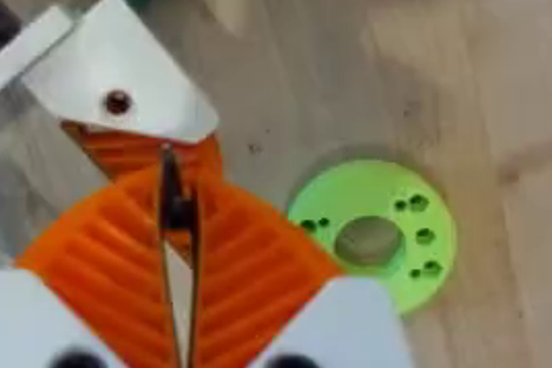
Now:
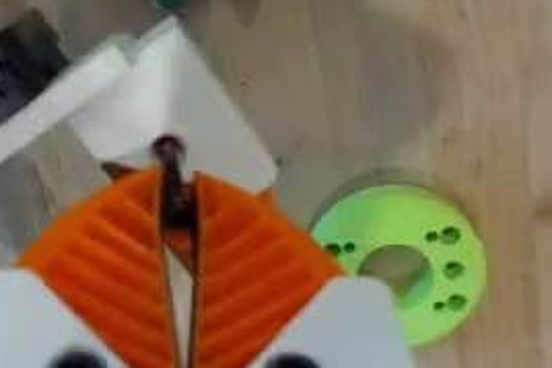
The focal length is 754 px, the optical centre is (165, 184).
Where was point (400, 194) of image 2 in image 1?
[367, 168]
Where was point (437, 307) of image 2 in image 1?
[414, 274]
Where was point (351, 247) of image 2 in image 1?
[325, 222]
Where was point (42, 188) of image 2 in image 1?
[30, 188]
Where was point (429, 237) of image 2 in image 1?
[398, 206]
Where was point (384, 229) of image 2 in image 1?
[354, 202]
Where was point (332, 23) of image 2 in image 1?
[287, 11]
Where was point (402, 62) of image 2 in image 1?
[356, 43]
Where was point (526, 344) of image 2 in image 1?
[506, 308]
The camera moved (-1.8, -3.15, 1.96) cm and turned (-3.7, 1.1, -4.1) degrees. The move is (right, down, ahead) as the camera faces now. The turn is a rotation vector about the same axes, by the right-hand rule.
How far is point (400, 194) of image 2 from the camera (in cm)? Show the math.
Same point in image 1: (367, 168)
Lens distortion: small
Corrected for the turn = (367, 168) rotated by (3.7, -1.1, 4.1) degrees = (354, 133)
Parallax in y = 133 - 194 = -61 px
Pixels from centre = 133 - 184 = -51 px
Depth = (focal length · move down - pixels from centre · move ahead) / parallax = (754 · (-3.15) - (-51) · 1.96) / (-61) = (-2375.1 - (-99.96)) / (-61) = -2275.14 / (-61) = 37.3 cm
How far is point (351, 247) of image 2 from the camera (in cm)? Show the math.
Same point in image 1: (325, 222)
Lens distortion: small
Corrected for the turn = (325, 222) rotated by (3.7, -1.1, 4.1) degrees = (308, 184)
Parallax in y = 184 - 247 = -63 px
Pixels from centre = 184 - 184 = 0 px
Depth = (focal length · move down - pixels from centre · move ahead) / parallax = (754 · (-3.15) - 0 · 1.96) / (-63) = (-2375.1 - 0) / (-63) = -2375.1 / (-63) = 37.7 cm
